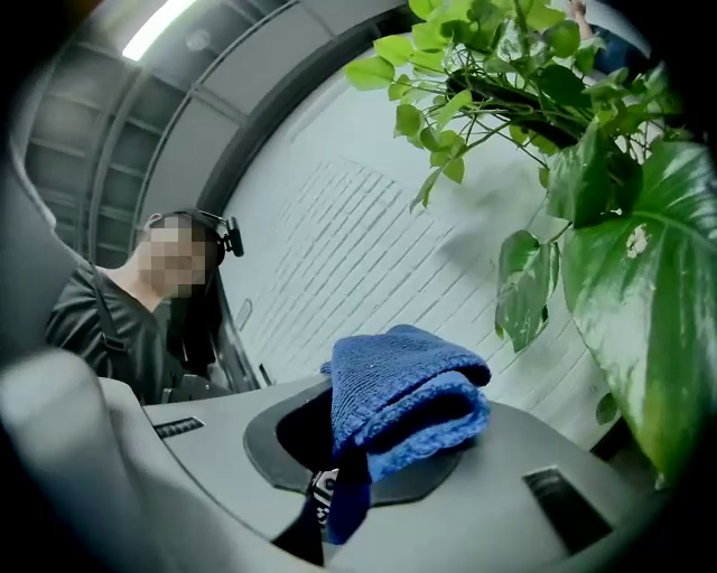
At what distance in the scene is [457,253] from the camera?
0.55m

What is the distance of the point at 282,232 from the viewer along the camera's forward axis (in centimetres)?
100.2

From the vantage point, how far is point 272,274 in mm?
1004

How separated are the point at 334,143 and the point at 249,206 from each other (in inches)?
37.77

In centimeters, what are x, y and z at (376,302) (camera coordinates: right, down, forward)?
(7.1, 6.6, 67.3)

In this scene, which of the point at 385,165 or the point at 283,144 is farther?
the point at 283,144

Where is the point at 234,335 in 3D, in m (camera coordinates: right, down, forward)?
(-0.995, 0.392, 1.156)

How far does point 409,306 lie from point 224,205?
245.9 cm

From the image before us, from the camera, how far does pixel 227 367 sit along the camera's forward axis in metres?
1.62

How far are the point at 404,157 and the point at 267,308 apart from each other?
1142 millimetres

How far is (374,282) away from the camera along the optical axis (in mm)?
685

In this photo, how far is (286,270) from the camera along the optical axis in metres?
0.94

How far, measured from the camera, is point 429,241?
0.60m

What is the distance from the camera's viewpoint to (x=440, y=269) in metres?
0.57

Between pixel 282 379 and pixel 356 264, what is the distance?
2.650 feet

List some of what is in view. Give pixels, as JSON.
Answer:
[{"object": "large leaf", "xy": [639, 292]}, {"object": "cloth", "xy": [403, 386]}]

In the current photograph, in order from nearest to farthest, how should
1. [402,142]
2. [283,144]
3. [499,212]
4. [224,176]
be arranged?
[499,212]
[402,142]
[283,144]
[224,176]

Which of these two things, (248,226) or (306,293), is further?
(248,226)
